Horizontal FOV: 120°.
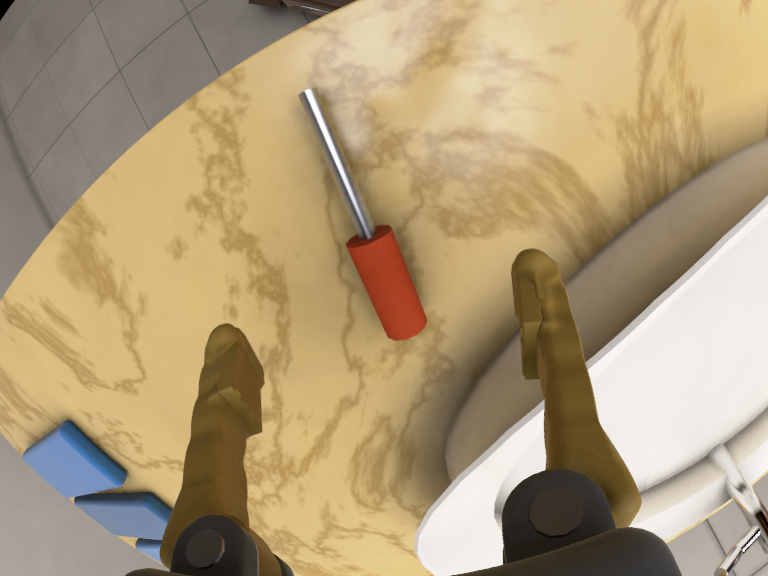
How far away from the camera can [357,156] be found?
18.2cm

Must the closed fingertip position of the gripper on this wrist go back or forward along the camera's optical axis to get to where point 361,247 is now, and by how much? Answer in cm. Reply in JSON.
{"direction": "forward", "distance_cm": 4.3}

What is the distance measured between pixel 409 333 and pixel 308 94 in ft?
0.443

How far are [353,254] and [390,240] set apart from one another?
2.0 centimetres

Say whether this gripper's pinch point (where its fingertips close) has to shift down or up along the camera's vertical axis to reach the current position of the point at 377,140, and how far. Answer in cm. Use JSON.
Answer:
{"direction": "up", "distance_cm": 8.8}

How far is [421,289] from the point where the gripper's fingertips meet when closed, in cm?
8.7

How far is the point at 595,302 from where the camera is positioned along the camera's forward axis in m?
0.194

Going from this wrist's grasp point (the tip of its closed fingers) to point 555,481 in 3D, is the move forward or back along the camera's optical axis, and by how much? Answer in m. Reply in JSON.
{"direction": "back", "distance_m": 0.085}

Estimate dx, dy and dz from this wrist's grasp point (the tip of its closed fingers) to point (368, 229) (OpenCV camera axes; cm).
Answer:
(-0.5, -4.1, 4.7)

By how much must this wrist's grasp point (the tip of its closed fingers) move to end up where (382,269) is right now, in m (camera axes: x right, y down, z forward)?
(0.002, -0.021, 0.049)

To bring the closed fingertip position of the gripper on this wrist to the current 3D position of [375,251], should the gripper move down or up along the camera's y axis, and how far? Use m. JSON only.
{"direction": "up", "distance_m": 0.030}

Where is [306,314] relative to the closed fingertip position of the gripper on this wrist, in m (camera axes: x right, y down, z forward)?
(-0.046, 0.005, 0.089)

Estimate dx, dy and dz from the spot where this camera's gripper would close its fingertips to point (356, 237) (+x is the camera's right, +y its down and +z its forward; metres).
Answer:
(-0.012, -0.039, 0.059)

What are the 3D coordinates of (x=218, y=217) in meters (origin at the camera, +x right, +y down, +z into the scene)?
(-0.096, -0.041, 0.194)

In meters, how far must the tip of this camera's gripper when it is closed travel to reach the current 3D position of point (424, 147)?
0.099

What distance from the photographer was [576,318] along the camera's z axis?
0.655 ft

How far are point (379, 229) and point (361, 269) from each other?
2.4 cm

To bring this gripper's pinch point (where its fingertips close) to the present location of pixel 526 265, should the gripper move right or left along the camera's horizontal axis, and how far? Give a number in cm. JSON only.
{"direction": "right", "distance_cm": 4.9}

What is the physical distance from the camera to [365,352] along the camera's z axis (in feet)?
0.783

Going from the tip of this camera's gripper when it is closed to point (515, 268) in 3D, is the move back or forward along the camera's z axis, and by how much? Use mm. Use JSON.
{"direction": "back", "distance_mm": 18}
